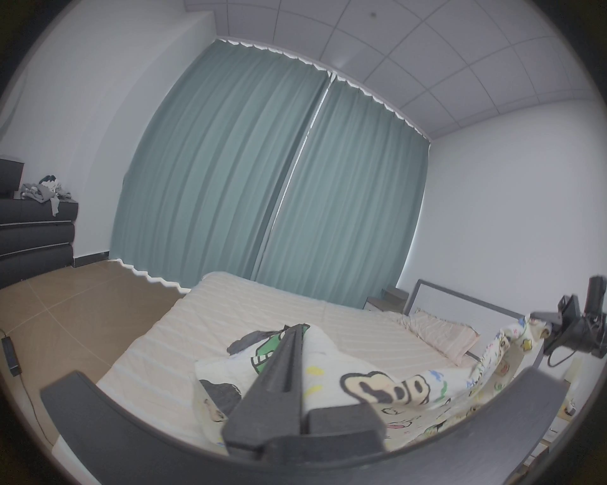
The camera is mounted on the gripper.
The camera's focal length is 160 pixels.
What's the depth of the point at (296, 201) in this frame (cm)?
148.4 centimeters.
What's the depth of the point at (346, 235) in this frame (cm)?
164.0 centimeters.
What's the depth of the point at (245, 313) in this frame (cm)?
74.3 centimeters.
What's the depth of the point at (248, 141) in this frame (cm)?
131.6 centimeters.
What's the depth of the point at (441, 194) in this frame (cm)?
156.7 centimeters.
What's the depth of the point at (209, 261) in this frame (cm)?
137.0 centimeters.
